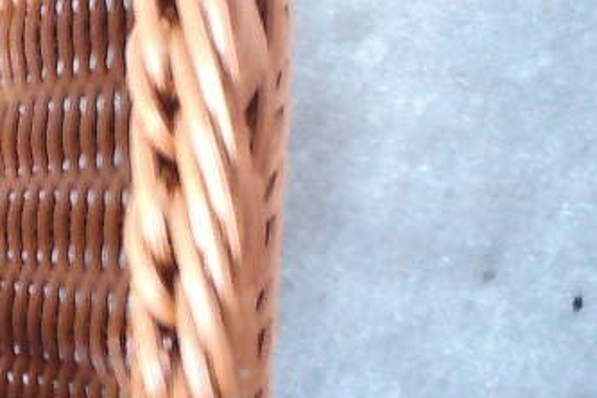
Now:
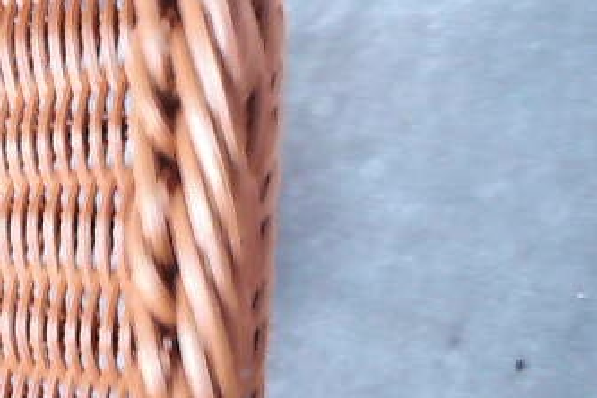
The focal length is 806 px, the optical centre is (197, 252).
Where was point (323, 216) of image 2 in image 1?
[310, 120]
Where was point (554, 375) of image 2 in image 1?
out of view
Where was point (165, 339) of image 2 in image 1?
moved
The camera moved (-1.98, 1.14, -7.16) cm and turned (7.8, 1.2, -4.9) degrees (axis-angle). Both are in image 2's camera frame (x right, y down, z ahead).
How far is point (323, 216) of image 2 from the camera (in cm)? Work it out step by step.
Same point in image 1: (310, 120)
Lens distortion: small
With the camera's turn undone = (310, 120) rotated by (-7.8, -1.2, 4.9) degrees = (298, 240)
Parallax in x = 298 − 323 = -25 px
Pixels from centre = 298 − 197 = 101 px
Depth = (focal length × move right − pixels from centre × move ahead) / parallax = (806 × (-1.98) − 101 × (-7.16)) / (-25) = (-1595.88 − (-723.16)) / (-25) = -872.72 / (-25) = 34.9 cm
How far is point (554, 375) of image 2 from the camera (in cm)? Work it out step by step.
Same point in image 1: out of view, so can't triangulate
Depth by eye ≈ 28.1 cm
